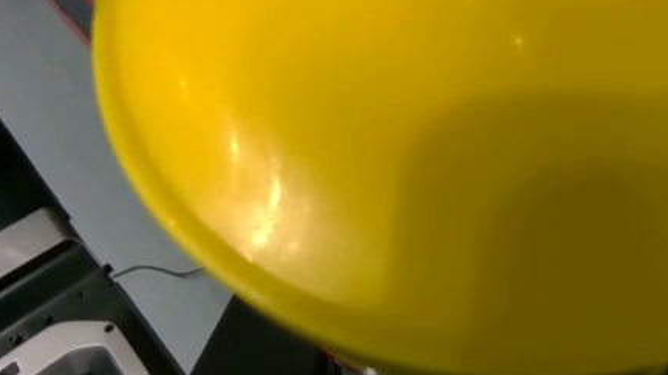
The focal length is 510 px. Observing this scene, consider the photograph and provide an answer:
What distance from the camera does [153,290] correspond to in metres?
1.394

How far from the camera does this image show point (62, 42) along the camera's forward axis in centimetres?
187.9

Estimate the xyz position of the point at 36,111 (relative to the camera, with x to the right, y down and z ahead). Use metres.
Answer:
(-0.958, -0.248, 1.747)

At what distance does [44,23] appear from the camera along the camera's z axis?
194.4cm

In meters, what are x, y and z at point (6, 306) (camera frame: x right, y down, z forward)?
(-0.290, 0.106, 0.495)

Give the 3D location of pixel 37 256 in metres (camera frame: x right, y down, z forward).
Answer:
(-0.273, 0.064, 0.508)

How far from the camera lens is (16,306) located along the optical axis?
1.630 ft

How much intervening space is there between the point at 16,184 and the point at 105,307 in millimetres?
177

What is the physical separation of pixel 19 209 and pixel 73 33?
5.193ft

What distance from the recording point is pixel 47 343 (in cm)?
47.2

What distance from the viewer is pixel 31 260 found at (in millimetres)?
506

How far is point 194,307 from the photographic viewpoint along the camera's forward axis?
1349 millimetres

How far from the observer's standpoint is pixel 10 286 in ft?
1.635

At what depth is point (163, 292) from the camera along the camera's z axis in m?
1.386
